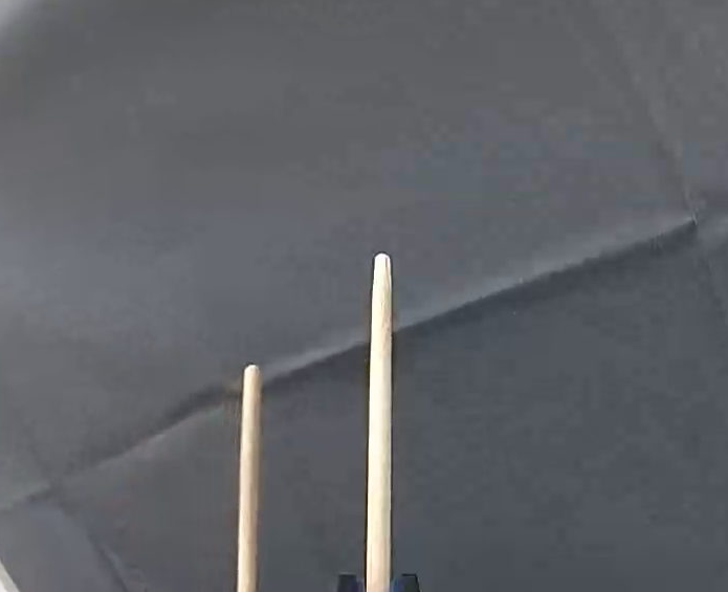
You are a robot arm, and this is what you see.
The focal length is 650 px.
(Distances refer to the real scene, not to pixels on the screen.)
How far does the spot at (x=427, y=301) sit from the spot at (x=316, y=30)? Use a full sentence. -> The real-world distance between the spot at (x=316, y=30) and the spot at (x=427, y=301) is approximately 11.5 cm.
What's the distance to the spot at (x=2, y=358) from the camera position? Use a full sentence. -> The camera sees the spot at (x=2, y=358) at a depth of 38.2 cm.
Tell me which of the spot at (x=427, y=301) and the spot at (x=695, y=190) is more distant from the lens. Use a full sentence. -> Of the spot at (x=427, y=301) and the spot at (x=695, y=190), the one with the larger depth is the spot at (x=427, y=301).
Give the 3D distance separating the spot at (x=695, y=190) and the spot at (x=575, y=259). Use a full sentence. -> The segment joining the spot at (x=695, y=190) and the spot at (x=575, y=259) has a length of 4.9 cm.
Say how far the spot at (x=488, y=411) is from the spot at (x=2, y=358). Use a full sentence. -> The 3D distance between the spot at (x=488, y=411) and the spot at (x=2, y=358) comes to 32.1 cm.
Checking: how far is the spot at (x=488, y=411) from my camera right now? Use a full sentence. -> The spot at (x=488, y=411) sits 24.1 cm from the camera.
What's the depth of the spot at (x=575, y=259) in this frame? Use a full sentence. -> The spot at (x=575, y=259) lies at roughly 21.5 cm from the camera.
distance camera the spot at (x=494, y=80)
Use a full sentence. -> From the viewpoint of this photo, the spot at (x=494, y=80) is 21.4 cm away.
